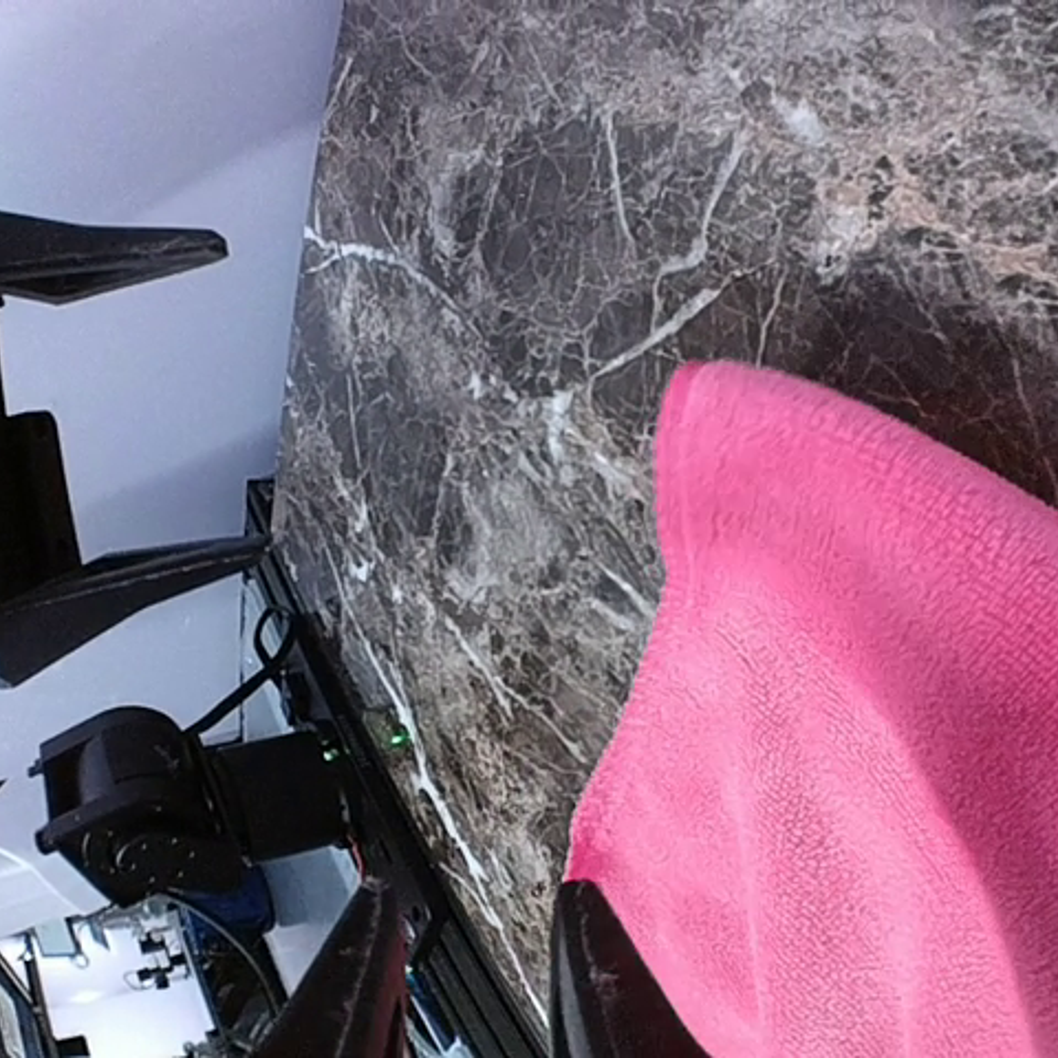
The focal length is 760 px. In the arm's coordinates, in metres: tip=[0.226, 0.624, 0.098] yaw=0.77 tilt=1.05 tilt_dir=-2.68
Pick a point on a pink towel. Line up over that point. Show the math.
Pink towel: at (887, 810)
Spot straight below the gripper: (773, 782)
Error right in the image: about 0.025 m
Error up in the image: about 0.006 m (measured in the arm's xy plane; from this camera angle, the point appears below the landing spot)
Image right, in the arm's axes = (cos(yaw), sin(yaw)) = (cos(0.77), sin(0.77)) = (0.718, 0.696)
Image up, in the arm's axes = (-sin(yaw), cos(yaw)) = (-0.696, 0.718)
Move = error right * image right + error up * image up = 0.025 * (0.718, 0.696) + 0.006 * (-0.696, 0.718) = (0.014, 0.022) m
New position = tip + move = (0.226, 0.624) + (0.014, 0.022) = (0.240, 0.646) m
Length of the move = sqrt(0.014^2 + 0.022^2) = 0.026 m
Lined up before moving (within 0.02 m)? 0.026 >= 0.02, so no
